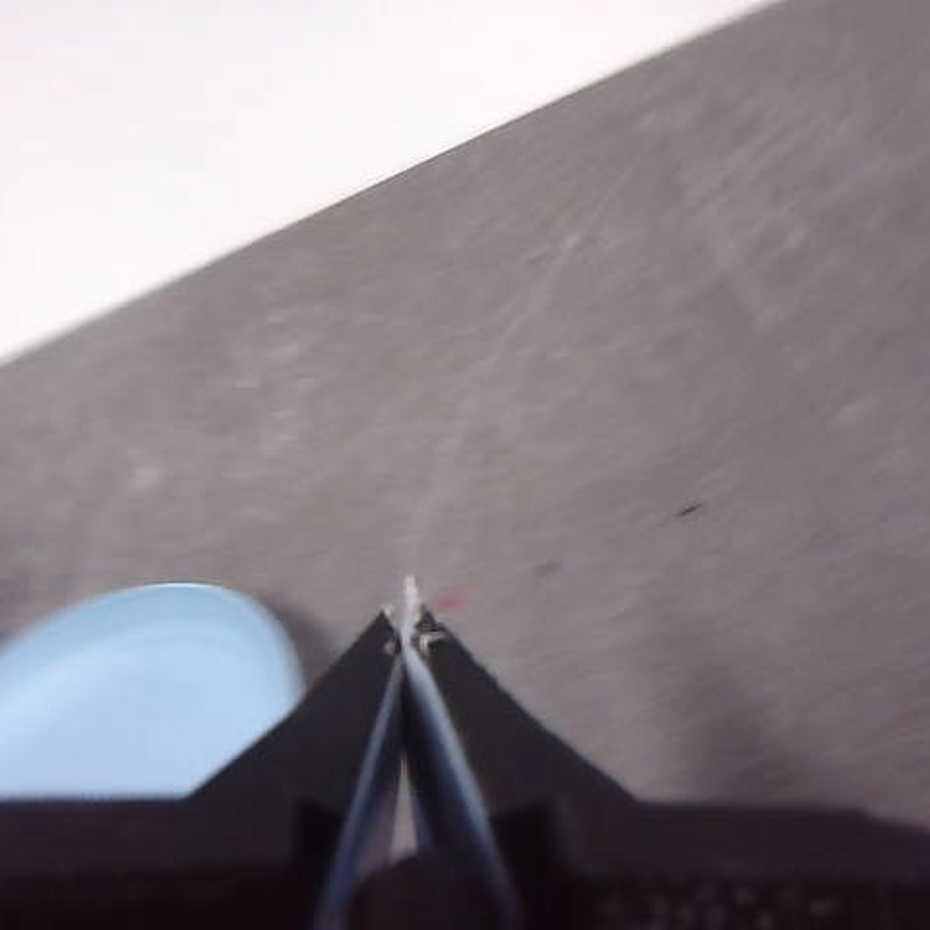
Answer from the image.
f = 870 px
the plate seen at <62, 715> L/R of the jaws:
left
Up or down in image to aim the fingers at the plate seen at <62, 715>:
down
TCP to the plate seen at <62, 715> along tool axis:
17 cm
